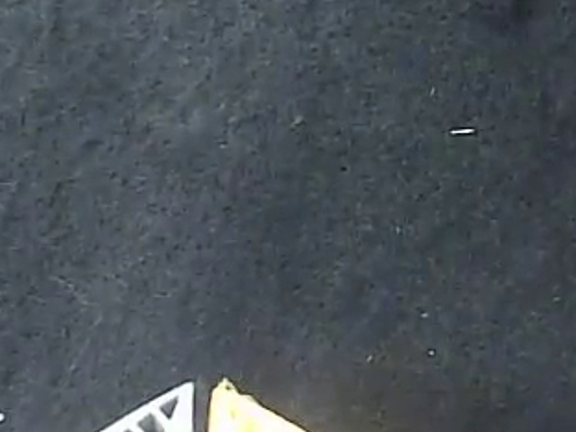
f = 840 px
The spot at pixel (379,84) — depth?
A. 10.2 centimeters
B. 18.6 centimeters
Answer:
B
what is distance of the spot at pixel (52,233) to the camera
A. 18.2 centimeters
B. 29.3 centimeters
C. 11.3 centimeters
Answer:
A
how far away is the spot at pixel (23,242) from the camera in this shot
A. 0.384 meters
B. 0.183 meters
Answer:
B
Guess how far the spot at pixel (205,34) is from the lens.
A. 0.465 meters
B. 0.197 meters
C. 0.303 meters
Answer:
B
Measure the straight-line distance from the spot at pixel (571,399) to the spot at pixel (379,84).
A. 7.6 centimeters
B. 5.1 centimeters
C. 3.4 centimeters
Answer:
A
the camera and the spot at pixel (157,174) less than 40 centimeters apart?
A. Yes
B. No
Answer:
A
